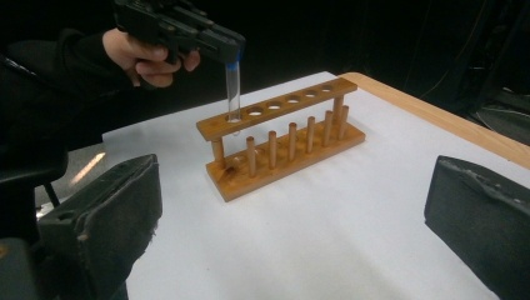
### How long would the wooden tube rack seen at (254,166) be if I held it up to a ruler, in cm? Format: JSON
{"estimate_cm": 19.8}

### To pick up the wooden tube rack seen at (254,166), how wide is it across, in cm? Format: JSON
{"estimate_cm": 10.4}

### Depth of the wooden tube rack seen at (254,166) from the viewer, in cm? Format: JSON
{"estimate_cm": 34.8}

